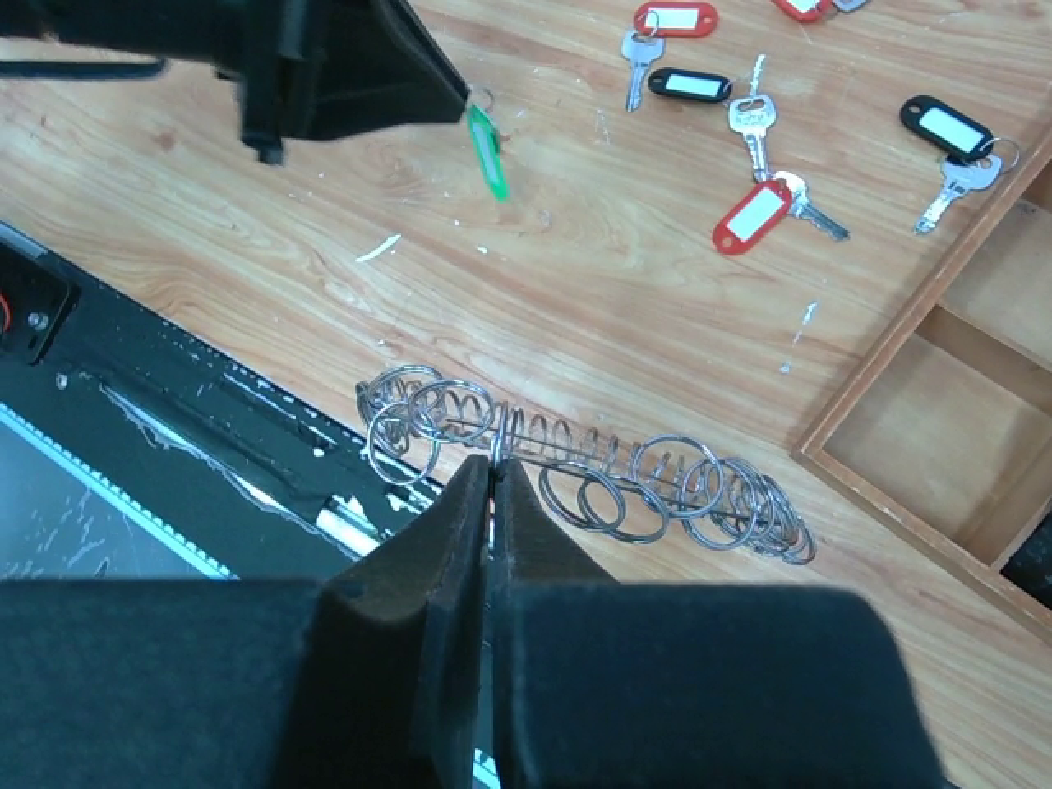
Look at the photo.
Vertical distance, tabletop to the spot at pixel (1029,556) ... 5.0 centimeters.
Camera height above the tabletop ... 36.0 centimeters.
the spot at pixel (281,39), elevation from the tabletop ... 19.7 centimeters.
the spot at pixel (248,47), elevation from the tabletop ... 19.6 centimeters.
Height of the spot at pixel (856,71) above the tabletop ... 0.0 centimeters.
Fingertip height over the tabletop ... 21.7 centimeters.
